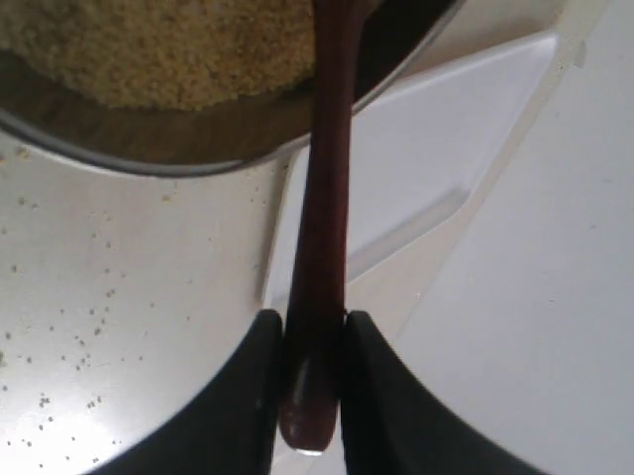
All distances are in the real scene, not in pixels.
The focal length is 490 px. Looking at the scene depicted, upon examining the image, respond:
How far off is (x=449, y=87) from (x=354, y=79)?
0.211 m

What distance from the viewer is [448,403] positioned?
713 mm

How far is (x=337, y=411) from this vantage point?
0.357 ft

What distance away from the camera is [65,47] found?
85 mm

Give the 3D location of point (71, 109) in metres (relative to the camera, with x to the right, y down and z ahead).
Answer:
(-0.043, -0.019, 0.086)

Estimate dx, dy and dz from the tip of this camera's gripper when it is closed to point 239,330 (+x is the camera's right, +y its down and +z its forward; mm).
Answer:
(-51, 45, 213)

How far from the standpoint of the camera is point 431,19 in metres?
0.124

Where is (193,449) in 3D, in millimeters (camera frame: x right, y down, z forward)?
(-16, 30, 64)

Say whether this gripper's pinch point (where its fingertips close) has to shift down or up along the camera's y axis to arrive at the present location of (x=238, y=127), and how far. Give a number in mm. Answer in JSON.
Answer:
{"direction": "up", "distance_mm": 53}

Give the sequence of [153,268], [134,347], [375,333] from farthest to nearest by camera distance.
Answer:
[134,347] → [153,268] → [375,333]

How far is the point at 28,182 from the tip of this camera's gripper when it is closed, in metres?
0.103

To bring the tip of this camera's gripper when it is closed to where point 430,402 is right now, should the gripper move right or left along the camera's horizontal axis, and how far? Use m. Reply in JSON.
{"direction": "right", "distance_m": 0.019}

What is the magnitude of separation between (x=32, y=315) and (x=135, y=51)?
0.139m

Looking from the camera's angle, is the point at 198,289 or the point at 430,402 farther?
the point at 198,289

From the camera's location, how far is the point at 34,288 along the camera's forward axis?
0.182m

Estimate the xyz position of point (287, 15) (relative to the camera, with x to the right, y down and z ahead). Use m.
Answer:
(-0.007, -0.049, 0.118)

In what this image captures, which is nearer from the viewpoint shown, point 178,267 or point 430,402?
point 430,402

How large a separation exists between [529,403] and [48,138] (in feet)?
2.134

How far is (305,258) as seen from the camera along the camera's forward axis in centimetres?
11.0

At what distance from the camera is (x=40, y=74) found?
0.276ft

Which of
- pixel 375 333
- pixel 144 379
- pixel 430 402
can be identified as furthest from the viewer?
pixel 144 379

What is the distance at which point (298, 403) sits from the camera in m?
0.104

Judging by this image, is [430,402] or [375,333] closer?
[430,402]

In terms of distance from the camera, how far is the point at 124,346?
249 millimetres

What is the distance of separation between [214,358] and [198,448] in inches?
11.19

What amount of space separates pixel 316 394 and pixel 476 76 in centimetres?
28.0

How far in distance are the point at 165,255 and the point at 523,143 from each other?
41.7 cm
